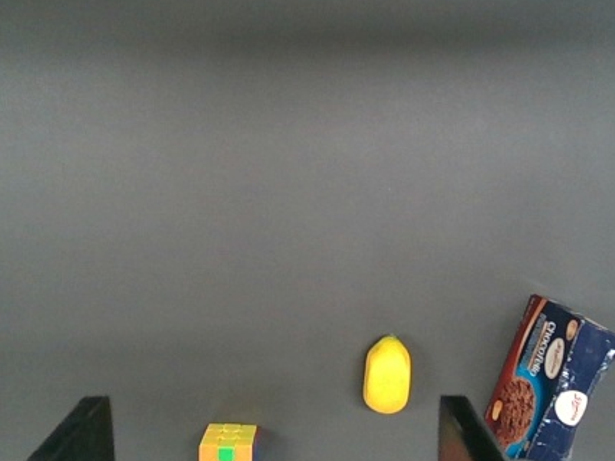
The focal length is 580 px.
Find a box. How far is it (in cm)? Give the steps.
Pixel: (562, 352)
Edge pixels: (503, 366), (587, 403)
Apparent span = √((587 - 503)² + (403 - 366)²) = 92 px
True span ≈ 9.0 cm
Distance = focal length × true span / apparent span = 580 × 9.0 / 92 = 56.7 cm
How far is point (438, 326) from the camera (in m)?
0.608
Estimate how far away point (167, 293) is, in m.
0.614
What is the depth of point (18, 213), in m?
0.614
